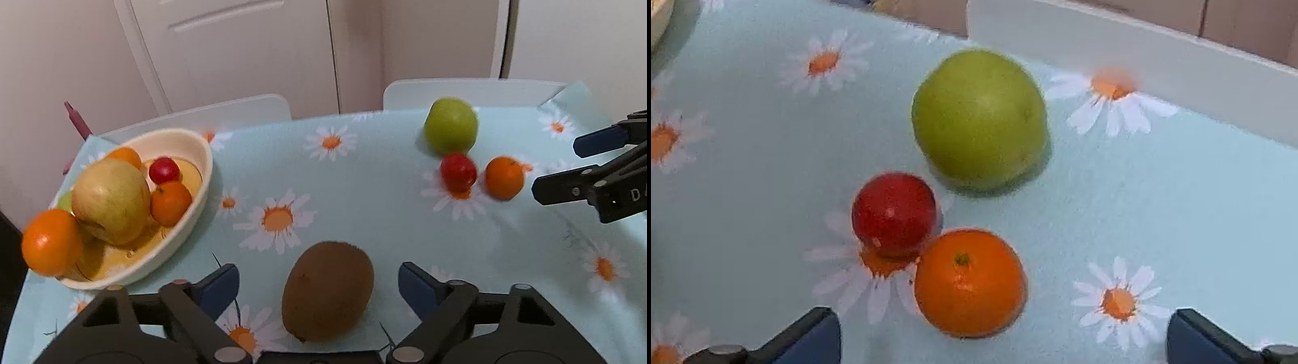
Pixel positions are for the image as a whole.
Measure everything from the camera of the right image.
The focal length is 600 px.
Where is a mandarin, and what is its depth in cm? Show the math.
Pixel: (970, 282)
Opposite edges: (913, 283), (1026, 283)
Apparent size = 1026 - 913 = 113 px
Physical size ~ 3.7 cm
Distance = focal length * physical size / apparent size = 600 * 3.7 / 113 = 19.6 cm
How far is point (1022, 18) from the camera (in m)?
0.286
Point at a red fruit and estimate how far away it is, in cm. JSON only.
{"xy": [893, 214], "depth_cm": 21.2}
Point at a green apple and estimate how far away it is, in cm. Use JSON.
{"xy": [980, 120], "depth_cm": 21.6}
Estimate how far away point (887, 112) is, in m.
0.282
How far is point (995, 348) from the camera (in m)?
0.199
